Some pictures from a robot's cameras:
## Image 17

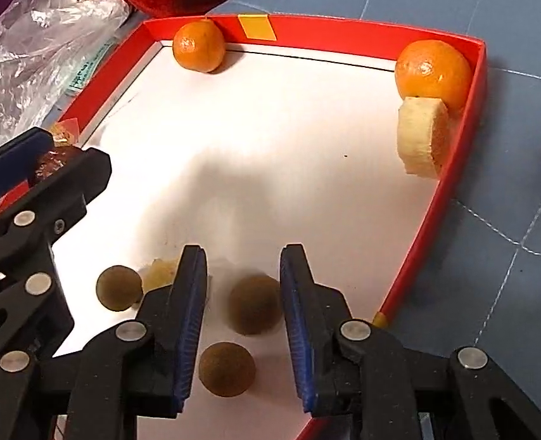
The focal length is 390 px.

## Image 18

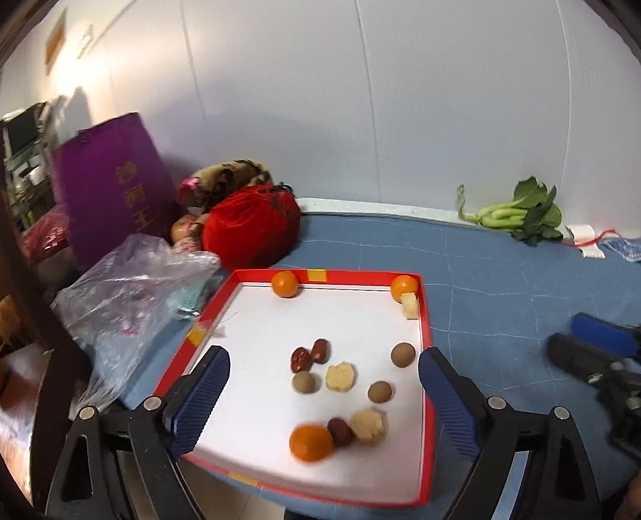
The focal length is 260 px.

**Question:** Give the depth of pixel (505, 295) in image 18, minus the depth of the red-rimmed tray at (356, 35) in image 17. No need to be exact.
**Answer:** 0.12 m

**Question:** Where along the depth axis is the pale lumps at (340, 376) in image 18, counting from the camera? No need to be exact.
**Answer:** 0.22 m

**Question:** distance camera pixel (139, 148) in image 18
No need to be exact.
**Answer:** 0.38 m

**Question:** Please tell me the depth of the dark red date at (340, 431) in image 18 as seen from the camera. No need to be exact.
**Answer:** 0.18 m

